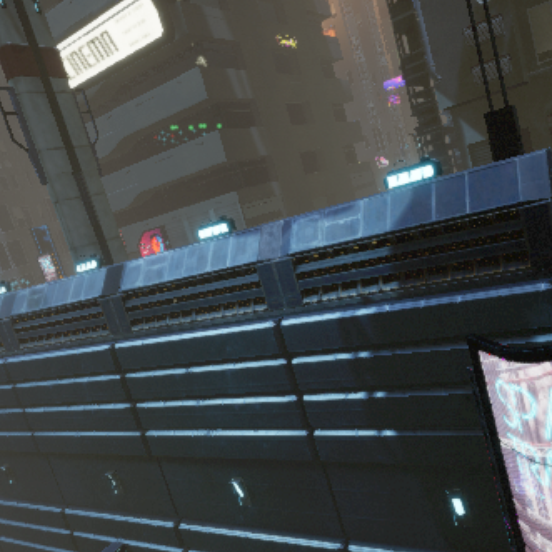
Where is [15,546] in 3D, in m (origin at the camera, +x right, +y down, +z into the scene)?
(-10.99, 11.50, 22.97)

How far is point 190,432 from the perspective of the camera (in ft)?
49.5

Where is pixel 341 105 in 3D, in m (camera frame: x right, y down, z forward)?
(4.78, -12.23, 38.62)

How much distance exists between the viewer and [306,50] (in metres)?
34.5

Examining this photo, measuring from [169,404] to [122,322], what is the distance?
2.81 metres

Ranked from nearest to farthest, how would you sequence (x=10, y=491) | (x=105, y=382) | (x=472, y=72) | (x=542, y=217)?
(x=542, y=217) → (x=105, y=382) → (x=472, y=72) → (x=10, y=491)

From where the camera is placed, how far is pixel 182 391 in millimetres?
14714

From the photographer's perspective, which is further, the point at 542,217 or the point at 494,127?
the point at 494,127

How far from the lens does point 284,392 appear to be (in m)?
13.1

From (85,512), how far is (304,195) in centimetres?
1984

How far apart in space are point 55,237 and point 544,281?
46600 millimetres

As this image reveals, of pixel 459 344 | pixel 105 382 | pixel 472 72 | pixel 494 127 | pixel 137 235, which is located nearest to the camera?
pixel 459 344

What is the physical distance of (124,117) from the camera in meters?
28.9

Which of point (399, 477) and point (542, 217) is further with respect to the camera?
point (399, 477)

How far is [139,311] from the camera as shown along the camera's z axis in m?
15.4

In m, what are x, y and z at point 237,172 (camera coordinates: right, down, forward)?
(-1.90, -5.27, 27.63)

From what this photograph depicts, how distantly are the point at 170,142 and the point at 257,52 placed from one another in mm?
6943

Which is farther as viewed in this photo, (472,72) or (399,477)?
(472,72)

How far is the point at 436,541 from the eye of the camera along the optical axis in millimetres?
11872

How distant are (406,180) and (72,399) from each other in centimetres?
1272

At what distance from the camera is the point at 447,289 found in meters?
10.4

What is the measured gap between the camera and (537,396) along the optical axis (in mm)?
9582

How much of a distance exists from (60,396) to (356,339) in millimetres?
11338
